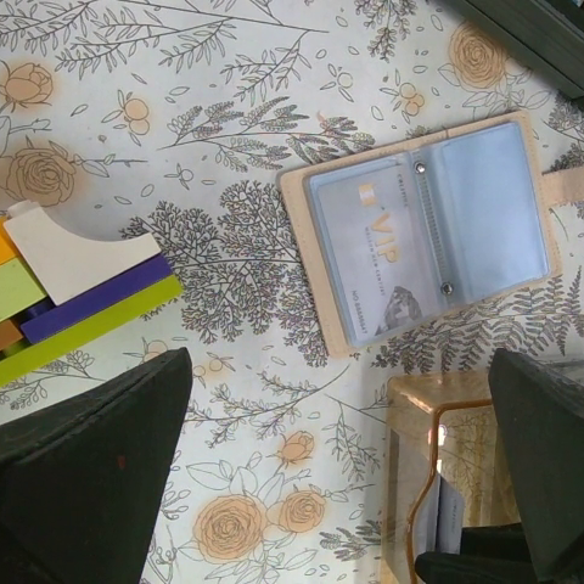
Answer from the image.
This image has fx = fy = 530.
Measured at the fingertips, my distance to the grey VIP card near 380,250 is 14cm.
In the gripper's forward direction, the gap from the tips to the beige wallet near 573,185 measures 18cm.
To be in line with the beige wallet near 573,185, the fingertips should slide 14cm to the right.
